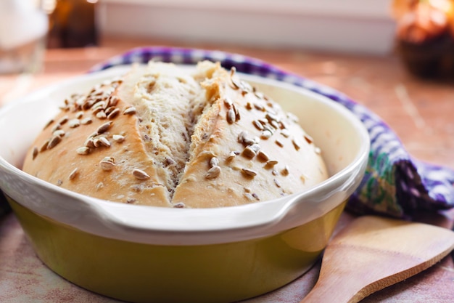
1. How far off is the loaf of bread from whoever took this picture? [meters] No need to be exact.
Approximately 0.59 metres.
